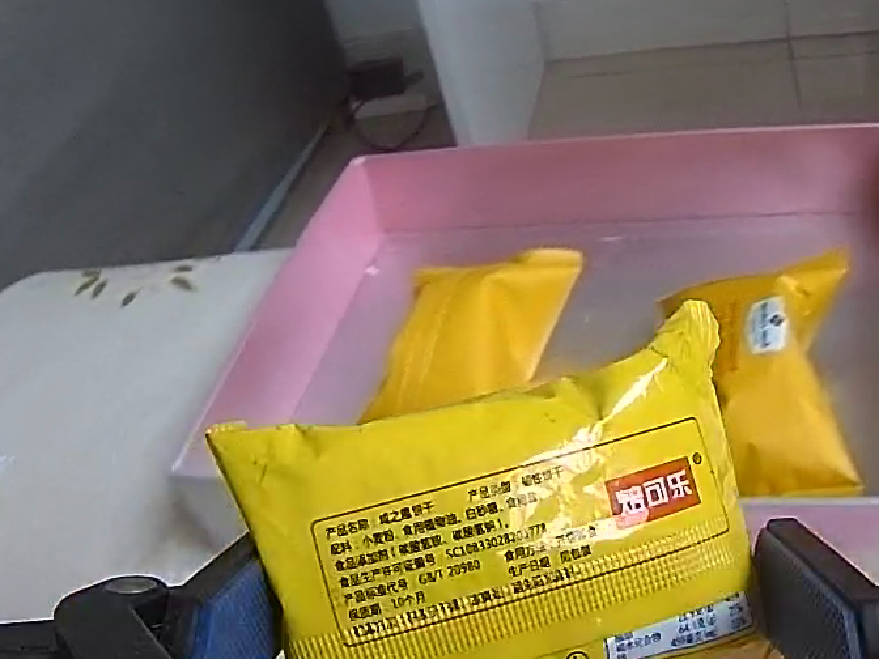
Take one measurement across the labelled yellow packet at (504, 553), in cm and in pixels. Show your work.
Real span ≈ 6.1 cm
Edge pixels: (282, 611), (737, 493)
Apparent span = sqrt((737 - 282)^2 + (611 - 493)^2) = 470 px
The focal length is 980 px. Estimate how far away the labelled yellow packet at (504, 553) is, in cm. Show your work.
Depth = focal length * real span / apparent span = 980 * 6.1 / 470 = 12.7 cm
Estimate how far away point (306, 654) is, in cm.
11.4
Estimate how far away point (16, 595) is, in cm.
33.9
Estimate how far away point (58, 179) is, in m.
0.706
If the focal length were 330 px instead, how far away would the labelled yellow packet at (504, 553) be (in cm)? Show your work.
Depth = focal length * real span / apparent span = 330 * 6.1 / 470 = 4.3 cm
